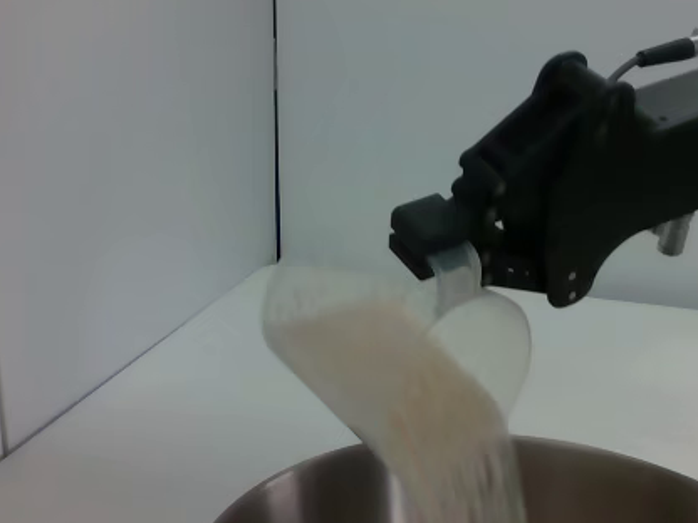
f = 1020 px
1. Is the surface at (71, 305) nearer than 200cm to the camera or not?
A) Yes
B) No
A
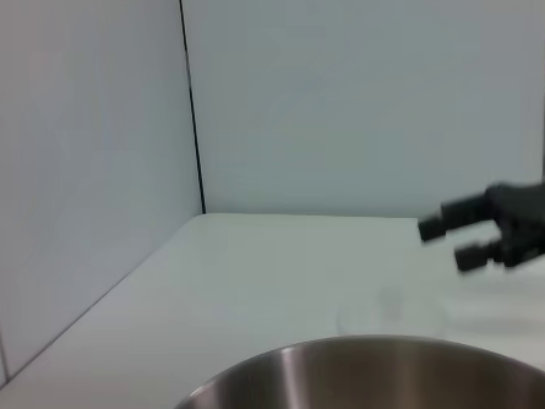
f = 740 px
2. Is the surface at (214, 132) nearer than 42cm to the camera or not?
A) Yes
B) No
B
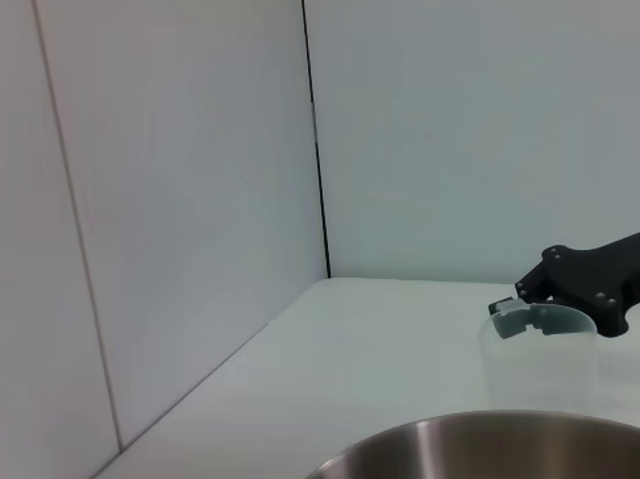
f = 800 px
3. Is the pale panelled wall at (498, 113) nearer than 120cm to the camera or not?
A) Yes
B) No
A
